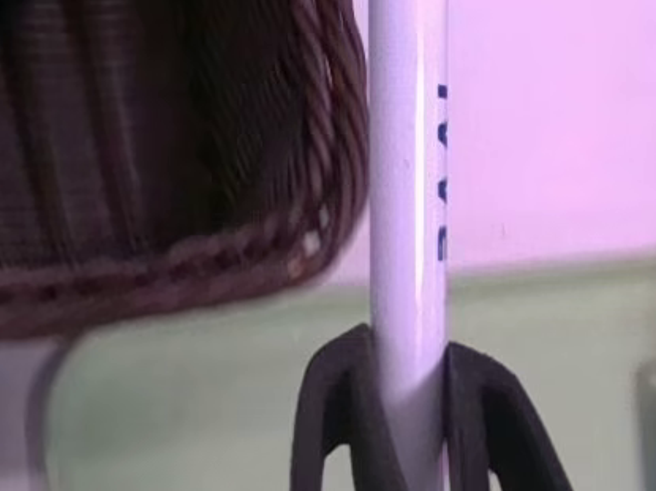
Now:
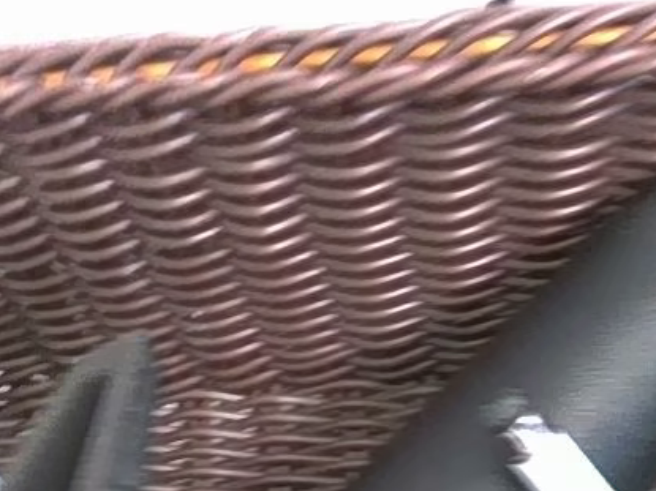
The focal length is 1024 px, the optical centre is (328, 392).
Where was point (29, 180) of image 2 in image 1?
out of view
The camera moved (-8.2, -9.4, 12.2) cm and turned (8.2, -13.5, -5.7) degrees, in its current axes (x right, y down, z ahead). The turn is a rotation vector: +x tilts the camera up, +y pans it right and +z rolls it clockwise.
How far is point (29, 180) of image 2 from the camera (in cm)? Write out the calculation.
Match in image 1: out of view, so can't triangulate
Depth by eye: about 21.4 cm
